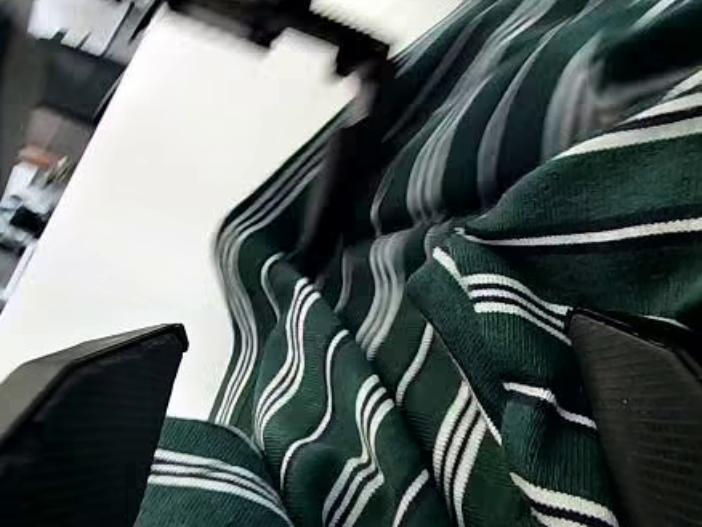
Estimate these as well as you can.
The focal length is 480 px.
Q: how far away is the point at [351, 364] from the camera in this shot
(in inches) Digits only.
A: 5.9
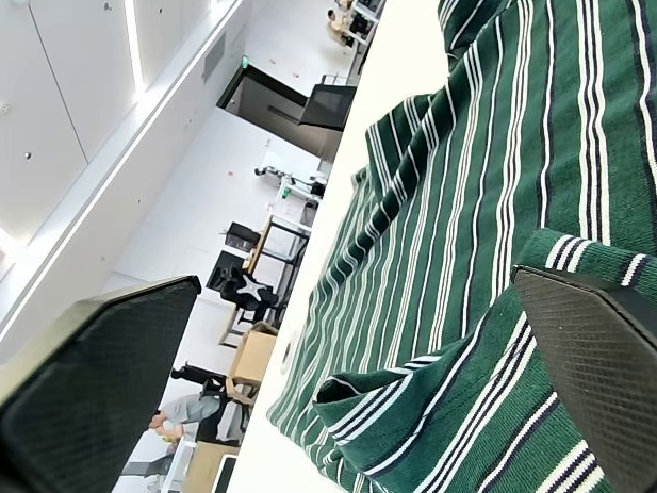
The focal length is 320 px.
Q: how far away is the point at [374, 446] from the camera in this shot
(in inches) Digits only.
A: 5.7
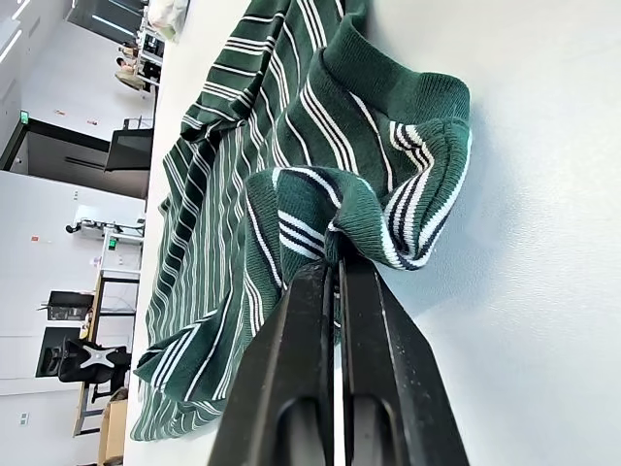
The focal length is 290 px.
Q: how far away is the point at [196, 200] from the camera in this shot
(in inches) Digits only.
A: 14.3
